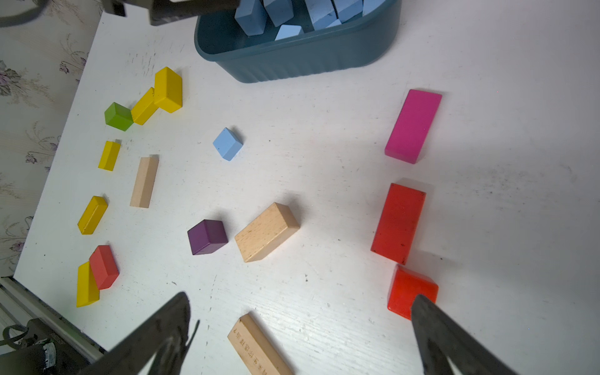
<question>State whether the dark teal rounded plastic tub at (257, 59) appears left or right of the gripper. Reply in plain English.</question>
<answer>Measured against the claw, the dark teal rounded plastic tub at (257, 59) lies left.</answer>
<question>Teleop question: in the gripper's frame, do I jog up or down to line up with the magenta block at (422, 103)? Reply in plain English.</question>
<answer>For pointing at the magenta block at (422, 103), the required vertical shift in the end effector's frame is up.</answer>
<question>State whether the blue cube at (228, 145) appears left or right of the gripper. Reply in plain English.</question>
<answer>Measured against the claw, the blue cube at (228, 145) lies left.</answer>
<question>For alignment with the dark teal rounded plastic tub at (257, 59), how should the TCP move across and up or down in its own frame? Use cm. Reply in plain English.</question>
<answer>Aligning the claw with the dark teal rounded plastic tub at (257, 59) in the gripper's own frame takes 5.2 cm to the left and 10.1 cm up.</answer>
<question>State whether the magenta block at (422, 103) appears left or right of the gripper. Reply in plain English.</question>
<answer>Measured against the claw, the magenta block at (422, 103) lies right.</answer>
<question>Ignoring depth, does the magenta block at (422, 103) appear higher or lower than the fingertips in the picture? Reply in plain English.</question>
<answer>The magenta block at (422, 103) is higher in the picture.</answer>
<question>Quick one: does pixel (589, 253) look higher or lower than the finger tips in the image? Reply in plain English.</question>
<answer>Pixel (589, 253) is higher in the image.</answer>
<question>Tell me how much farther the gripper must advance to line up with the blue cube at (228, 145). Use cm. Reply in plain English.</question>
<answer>Counting only the direction the gripper points, the blue cube at (228, 145) is ahead of the jaw tips by 20.3 cm.</answer>
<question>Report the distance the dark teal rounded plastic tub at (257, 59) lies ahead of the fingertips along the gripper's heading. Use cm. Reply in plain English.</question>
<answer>The fingertips would draw even with the dark teal rounded plastic tub at (257, 59) after a forward move of 21.0 cm.</answer>
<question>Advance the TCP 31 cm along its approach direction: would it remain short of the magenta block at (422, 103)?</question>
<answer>no</answer>
